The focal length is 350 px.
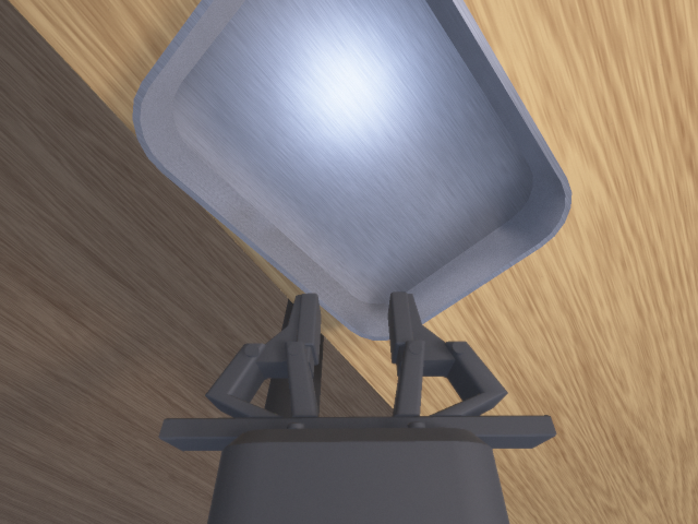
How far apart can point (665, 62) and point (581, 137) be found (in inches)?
3.17

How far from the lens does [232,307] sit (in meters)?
1.31

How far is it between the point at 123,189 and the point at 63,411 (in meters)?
1.20

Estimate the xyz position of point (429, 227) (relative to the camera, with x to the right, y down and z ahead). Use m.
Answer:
(0.086, -0.037, 0.371)

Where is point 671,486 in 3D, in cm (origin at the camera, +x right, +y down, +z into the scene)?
(60.7, 42.2, 65.4)

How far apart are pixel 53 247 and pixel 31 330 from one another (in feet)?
1.42

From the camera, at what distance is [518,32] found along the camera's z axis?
0.29 metres

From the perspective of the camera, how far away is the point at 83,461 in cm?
178.6

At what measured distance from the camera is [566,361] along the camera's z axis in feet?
1.58

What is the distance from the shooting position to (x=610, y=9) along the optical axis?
0.28 meters

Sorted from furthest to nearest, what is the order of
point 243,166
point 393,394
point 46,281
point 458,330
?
point 46,281 → point 393,394 → point 458,330 → point 243,166

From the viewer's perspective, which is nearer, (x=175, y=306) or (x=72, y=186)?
(x=72, y=186)

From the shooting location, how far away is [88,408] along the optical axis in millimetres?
1584

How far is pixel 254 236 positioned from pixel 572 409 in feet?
1.78

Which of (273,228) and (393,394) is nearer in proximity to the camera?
(273,228)

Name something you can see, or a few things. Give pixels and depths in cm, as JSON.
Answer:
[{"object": "bin", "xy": [354, 147], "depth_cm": 32.8}]

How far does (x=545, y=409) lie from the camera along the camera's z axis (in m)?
0.53

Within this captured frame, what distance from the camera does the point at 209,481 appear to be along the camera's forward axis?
1907mm
